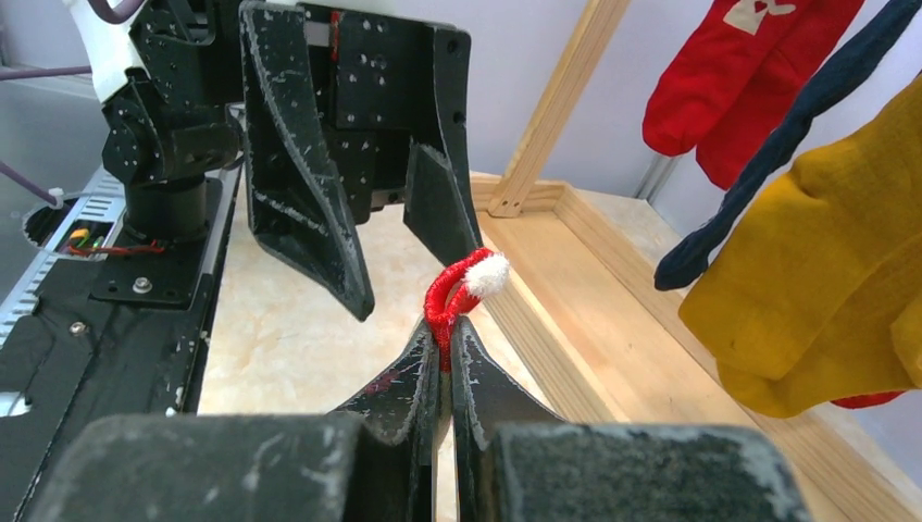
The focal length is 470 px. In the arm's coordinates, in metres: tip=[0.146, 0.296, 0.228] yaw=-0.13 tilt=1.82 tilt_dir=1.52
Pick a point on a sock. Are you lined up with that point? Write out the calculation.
Sock: pixel (455, 291)
Going straight down, the gripper lands at: (448, 329)
Gap right in the image: about -0.001 m
Gap up in the image: about 0.010 m
Image right, in the arm's axes = (cos(yaw), sin(yaw)) = (cos(-0.13), sin(-0.13)) = (0.992, -0.130)
Image up, in the arm's axes = (-sin(yaw), cos(yaw)) = (0.130, 0.992)
Move = gap right * image right + gap up * image up = -0.001 * (0.992, -0.130) + 0.010 * (0.130, 0.992) = (0.000, 0.010) m
Goal = tip + move = (0.146, 0.296) + (0.000, 0.010) = (0.146, 0.306) m
Length of the move = sqrt(0.000^2 + 0.010^2) = 0.010 m
Lined up (within 0.02 m)? 0.010 < 0.02, so yes
